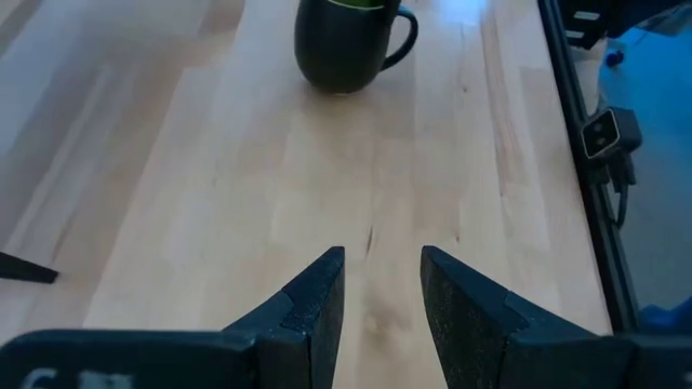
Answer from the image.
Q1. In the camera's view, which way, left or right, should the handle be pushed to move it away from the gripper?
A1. right

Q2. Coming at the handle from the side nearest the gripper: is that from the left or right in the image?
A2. left

